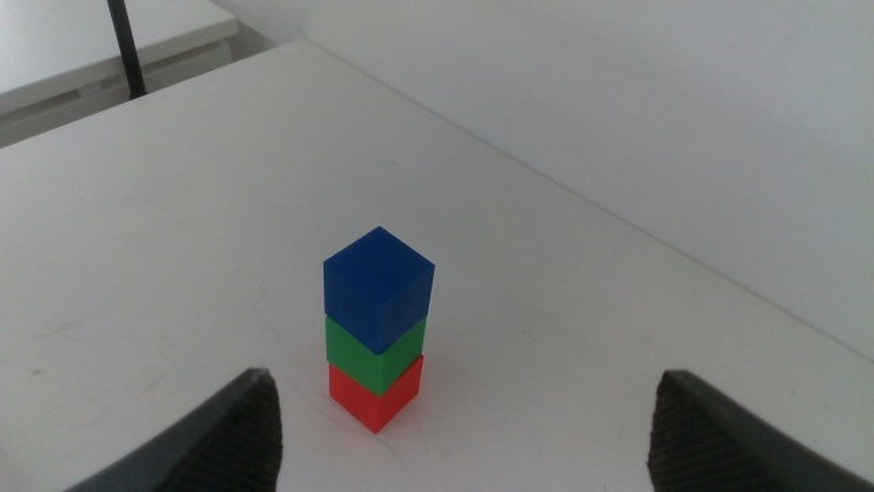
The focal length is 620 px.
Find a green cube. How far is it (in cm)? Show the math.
Location: (374, 369)
Edges: (328, 355), (416, 357)
Span in the image = √((416 − 328)² + (357 − 355)²) = 88 px
Actual span ≈ 6.2 cm
Depth = focal length × actual span ÷ span in the image = 620 × 6.2 ÷ 88 = 43.7 cm
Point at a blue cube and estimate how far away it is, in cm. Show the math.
Location: (377, 272)
Edges: (344, 327), (409, 247)
Span in the image = √((409 − 344)² + (327 − 247)²) = 103 px
Actual span ≈ 6.6 cm
Depth = focal length × actual span ÷ span in the image = 620 × 6.6 ÷ 103 = 39.7 cm
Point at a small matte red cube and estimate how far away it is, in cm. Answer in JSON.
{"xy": [374, 409], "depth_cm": 45.4}
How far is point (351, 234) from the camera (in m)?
0.608
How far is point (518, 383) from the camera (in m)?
0.520
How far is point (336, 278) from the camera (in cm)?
37.7
